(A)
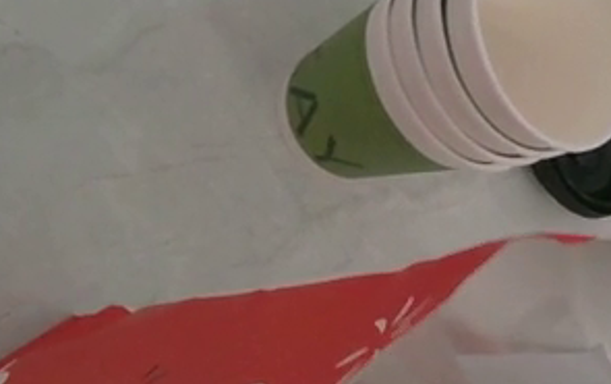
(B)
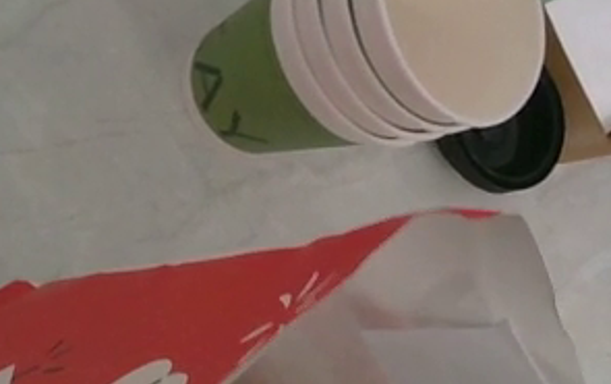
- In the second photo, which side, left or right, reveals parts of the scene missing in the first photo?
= right
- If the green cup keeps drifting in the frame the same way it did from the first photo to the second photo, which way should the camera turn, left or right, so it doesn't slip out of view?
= left
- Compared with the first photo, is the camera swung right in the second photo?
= yes
